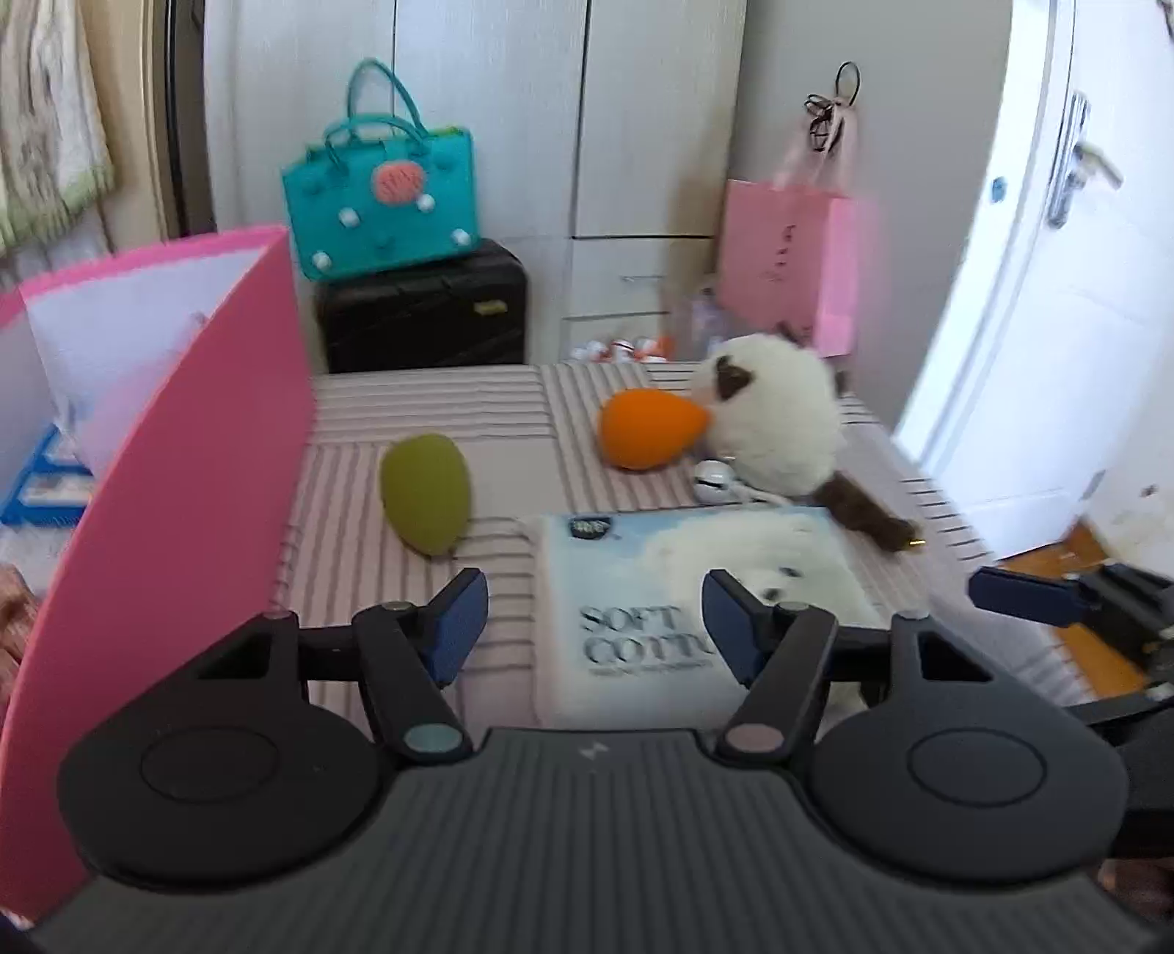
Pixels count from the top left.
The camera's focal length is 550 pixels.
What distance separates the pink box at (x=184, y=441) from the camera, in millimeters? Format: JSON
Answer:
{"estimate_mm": 121}
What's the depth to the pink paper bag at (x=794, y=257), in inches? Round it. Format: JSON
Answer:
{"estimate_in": 31}
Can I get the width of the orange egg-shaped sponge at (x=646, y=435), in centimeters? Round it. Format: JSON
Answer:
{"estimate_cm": 5}
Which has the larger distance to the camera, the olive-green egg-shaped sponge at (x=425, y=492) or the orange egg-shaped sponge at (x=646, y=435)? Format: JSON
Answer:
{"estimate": "orange egg-shaped sponge"}
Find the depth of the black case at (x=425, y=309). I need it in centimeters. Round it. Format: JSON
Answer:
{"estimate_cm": 78}
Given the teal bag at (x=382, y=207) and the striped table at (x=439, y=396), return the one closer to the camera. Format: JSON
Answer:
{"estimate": "striped table"}
